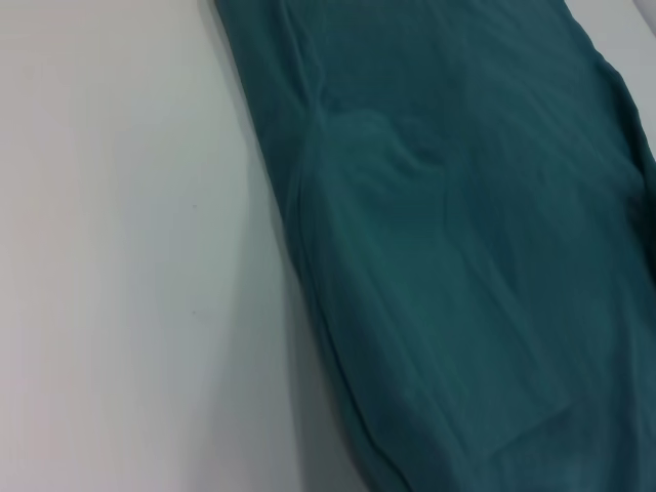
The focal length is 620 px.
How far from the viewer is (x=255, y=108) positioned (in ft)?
0.94

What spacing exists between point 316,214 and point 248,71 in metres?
0.08

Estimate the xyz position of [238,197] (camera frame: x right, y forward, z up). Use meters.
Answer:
(-0.034, 0.257, 0.021)

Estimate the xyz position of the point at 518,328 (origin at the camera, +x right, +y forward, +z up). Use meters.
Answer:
(0.101, 0.323, -0.041)

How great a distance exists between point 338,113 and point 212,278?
0.14 m

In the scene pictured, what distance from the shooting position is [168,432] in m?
0.19

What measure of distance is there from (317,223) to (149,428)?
108 millimetres

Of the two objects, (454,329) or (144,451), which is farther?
(454,329)

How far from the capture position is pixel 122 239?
215 mm

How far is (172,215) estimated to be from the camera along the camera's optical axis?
23.3 cm

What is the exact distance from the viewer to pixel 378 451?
8.88 inches

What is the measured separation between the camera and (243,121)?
28.3 centimetres

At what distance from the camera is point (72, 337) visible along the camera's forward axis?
0.19 meters

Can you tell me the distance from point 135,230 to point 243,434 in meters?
0.08

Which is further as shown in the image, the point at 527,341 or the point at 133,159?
the point at 527,341

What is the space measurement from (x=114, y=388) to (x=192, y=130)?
0.12m

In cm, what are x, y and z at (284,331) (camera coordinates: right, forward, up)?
(-1.4, 23.7, -3.1)

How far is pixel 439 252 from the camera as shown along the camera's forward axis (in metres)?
0.32

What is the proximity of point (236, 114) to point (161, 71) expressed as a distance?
0.120ft

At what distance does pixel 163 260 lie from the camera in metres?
0.22

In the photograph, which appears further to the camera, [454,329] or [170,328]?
[454,329]
